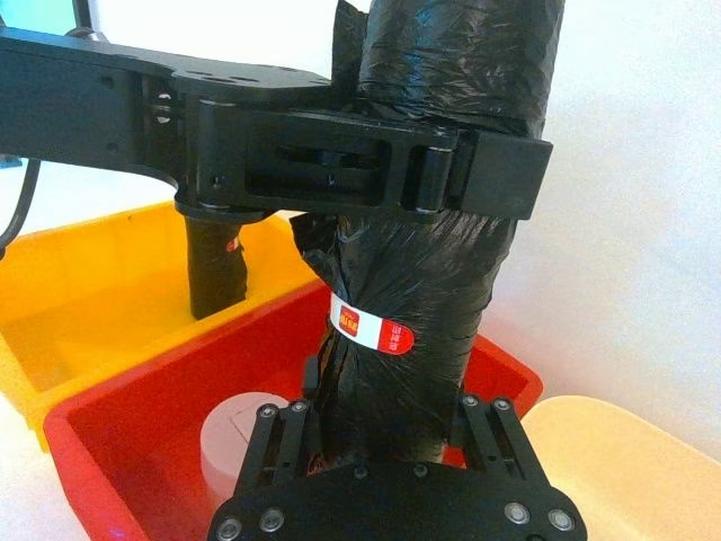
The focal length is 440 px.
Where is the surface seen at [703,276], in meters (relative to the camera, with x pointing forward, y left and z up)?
(0.265, -0.207, -0.004)

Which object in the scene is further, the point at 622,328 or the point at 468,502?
the point at 622,328

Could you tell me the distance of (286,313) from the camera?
1.064 ft

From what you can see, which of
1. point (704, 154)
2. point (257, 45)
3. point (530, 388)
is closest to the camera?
point (704, 154)

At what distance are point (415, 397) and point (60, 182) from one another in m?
0.631

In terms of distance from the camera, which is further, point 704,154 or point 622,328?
point 622,328

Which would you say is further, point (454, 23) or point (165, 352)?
point (165, 352)

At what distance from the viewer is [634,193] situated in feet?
0.906

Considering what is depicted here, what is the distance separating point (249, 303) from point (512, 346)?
0.717ft

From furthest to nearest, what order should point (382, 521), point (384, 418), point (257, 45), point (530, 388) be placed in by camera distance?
point (257, 45), point (530, 388), point (384, 418), point (382, 521)

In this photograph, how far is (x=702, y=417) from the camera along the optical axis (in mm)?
290

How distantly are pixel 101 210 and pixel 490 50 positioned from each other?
0.553 metres

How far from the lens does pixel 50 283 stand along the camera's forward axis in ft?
1.249

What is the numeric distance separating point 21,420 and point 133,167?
0.945ft

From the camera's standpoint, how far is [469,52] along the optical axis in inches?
3.90

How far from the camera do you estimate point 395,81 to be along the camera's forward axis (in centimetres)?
10.6

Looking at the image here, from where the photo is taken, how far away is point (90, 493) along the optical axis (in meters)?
0.196

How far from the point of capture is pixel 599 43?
0.853 feet

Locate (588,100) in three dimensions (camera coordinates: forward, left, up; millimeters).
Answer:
(276, -142, 107)

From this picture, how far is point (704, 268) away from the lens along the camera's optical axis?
264 millimetres

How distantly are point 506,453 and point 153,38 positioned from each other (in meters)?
0.649

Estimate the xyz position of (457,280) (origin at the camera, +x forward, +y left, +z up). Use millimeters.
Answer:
(118, -25, -3)

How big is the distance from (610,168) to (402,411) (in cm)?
23.5
